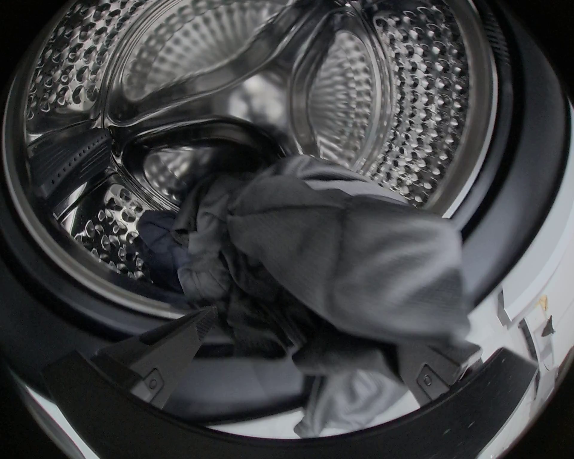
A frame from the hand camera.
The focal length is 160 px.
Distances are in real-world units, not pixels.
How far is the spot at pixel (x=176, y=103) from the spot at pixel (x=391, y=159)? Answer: I get 367 mm.
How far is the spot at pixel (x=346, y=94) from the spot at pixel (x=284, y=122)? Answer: I get 142 mm.
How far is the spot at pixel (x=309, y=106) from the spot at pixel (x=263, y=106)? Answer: I get 75 mm.
